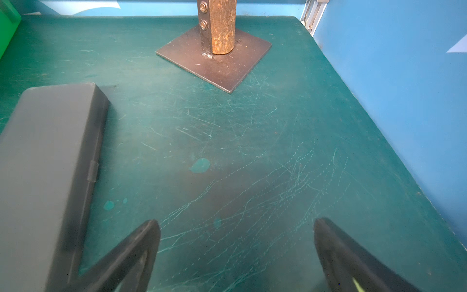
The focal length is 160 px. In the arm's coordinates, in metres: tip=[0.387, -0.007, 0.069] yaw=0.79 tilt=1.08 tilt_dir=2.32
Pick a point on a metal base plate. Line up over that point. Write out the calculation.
Metal base plate: pixel (214, 63)
Spot straight below the gripper: (228, 242)
Gap right in the image ≈ -0.030 m
Gap up in the image ≈ 0.228 m
Image right, in the arm's axes = (cos(yaw), sin(yaw)) = (cos(0.79), sin(0.79)) = (0.704, 0.710)
Image up, in the arm's axes = (-sin(yaw), cos(yaw)) = (-0.710, 0.704)
Move = gap right · image right + gap up · image up = -0.030 · (0.704, 0.710) + 0.228 · (-0.710, 0.704) = (-0.183, 0.139) m
Goal = tip + move = (0.387, -0.007) + (-0.183, 0.139) = (0.204, 0.132) m
Length of the move = √((-0.183)² + 0.139²) = 0.230 m
Lined up before moving (within 0.02 m)? 0.230 ≥ 0.02, so no
